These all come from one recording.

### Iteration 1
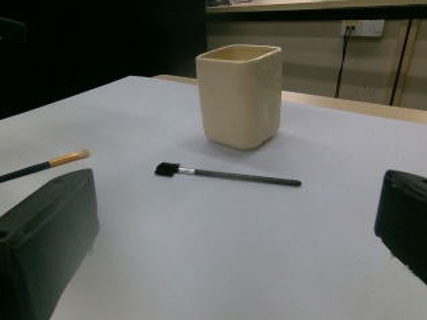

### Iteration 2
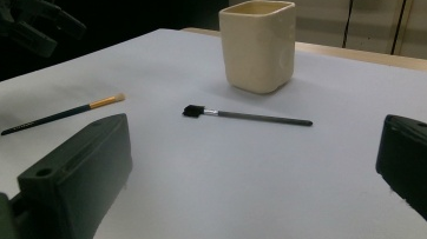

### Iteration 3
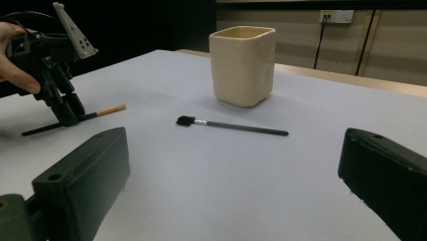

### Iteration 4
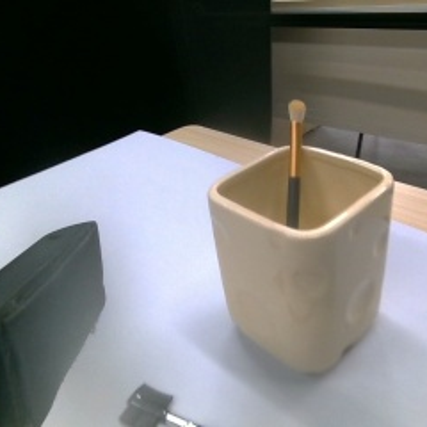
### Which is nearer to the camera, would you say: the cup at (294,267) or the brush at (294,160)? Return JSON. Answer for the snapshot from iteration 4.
{"answer": "cup"}

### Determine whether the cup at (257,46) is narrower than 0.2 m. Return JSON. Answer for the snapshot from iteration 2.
{"answer": true}

